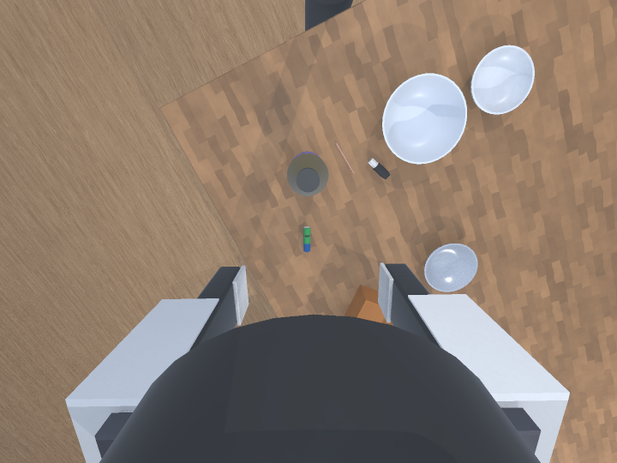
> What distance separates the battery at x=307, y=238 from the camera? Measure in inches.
22.0
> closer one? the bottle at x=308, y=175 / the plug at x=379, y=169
bottle
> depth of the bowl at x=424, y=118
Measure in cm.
50.4
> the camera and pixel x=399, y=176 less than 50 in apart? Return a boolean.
true
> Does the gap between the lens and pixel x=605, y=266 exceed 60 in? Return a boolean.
false
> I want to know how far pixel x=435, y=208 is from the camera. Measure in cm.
55.8
